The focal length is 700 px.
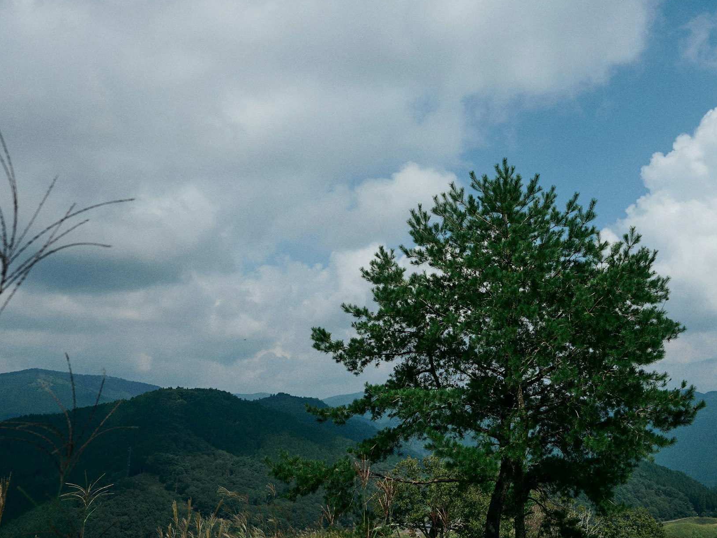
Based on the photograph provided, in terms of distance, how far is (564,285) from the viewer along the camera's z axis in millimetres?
18285

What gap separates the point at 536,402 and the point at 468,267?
13.6 feet

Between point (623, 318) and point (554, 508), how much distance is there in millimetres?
7543

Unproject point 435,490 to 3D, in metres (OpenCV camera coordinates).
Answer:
(2.60, 6.78, 21.35)

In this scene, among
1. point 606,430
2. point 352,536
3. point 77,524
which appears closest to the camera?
point 77,524

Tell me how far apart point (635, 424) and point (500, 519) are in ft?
22.0

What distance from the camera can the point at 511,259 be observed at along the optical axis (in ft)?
59.5

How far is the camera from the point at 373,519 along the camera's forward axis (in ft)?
23.8

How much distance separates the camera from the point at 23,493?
483cm

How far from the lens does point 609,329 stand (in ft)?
56.2

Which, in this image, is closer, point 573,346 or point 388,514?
point 388,514

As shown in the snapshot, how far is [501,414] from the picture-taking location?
18.7 meters

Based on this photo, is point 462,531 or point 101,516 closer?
point 101,516

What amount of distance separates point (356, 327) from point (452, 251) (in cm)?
343

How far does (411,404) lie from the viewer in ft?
57.4

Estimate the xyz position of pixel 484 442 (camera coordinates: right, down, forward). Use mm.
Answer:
(3308, 4414, 17278)

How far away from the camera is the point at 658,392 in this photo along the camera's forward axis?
1729 centimetres

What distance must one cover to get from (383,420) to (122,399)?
634 inches

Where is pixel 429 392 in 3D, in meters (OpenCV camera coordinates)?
(1.96, 3.14, 17.37)

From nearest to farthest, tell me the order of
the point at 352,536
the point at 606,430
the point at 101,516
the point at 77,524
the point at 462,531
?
the point at 77,524 → the point at 352,536 → the point at 101,516 → the point at 462,531 → the point at 606,430

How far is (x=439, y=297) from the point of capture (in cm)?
1880

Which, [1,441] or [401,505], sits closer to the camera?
[1,441]

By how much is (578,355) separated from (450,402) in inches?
141
